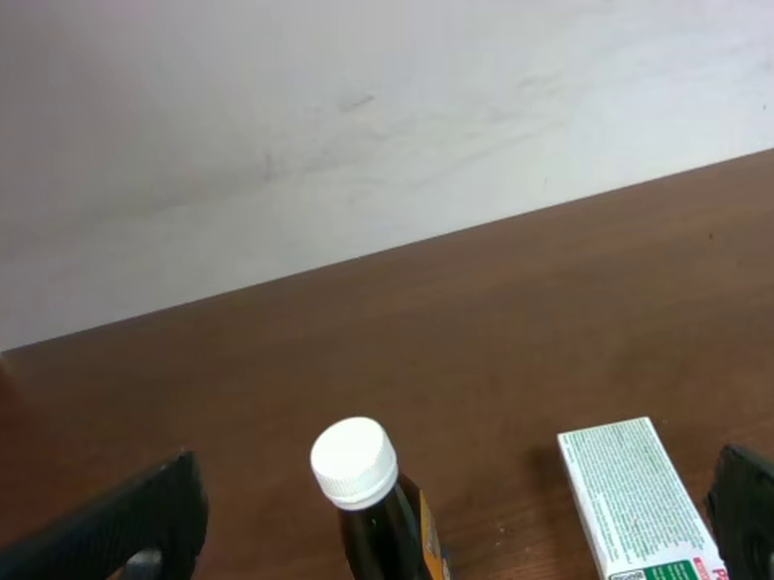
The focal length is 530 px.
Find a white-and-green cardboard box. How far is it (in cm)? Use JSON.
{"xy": [649, 538], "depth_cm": 22.9}
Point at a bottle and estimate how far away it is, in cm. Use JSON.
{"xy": [391, 540], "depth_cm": 18.6}
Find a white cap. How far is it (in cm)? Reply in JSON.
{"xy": [352, 451], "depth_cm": 17.4}
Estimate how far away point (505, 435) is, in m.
0.340
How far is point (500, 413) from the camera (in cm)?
35.8
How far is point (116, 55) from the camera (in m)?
0.524
